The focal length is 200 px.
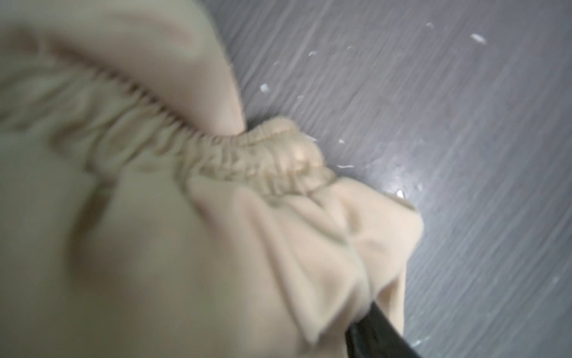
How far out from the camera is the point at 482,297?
0.103 metres

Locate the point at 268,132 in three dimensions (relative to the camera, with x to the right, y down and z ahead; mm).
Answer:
(-10, -16, 88)

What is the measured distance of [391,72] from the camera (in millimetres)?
92

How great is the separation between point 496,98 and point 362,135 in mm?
66

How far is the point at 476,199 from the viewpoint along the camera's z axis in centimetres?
9.8

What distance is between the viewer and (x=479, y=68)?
9.3cm

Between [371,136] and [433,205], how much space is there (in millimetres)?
45

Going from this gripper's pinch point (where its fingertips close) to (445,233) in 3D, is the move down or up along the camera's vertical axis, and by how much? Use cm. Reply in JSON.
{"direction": "up", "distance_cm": 2.2}

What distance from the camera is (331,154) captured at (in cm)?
9.4

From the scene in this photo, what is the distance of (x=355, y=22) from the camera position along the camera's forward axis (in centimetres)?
9.0

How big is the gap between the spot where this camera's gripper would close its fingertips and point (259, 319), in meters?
0.036

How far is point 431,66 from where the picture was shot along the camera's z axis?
0.092 m

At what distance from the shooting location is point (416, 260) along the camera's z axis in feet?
0.328

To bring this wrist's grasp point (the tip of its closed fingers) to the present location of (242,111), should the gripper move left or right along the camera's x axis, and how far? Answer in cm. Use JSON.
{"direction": "left", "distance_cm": 2.2}

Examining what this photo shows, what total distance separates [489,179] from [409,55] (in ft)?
0.226

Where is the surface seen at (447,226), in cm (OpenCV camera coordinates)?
(7.7, 2.5, 9.9)

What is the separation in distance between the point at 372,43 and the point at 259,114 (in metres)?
0.059

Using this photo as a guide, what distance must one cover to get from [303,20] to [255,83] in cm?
3.4

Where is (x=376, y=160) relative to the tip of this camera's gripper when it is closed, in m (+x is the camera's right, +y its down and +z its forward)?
(0.041, -0.056, 0.001)

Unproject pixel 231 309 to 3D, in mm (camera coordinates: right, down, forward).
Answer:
(-19, 39, 62)

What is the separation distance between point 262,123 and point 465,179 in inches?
3.99

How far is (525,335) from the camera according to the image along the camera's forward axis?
0.105 m
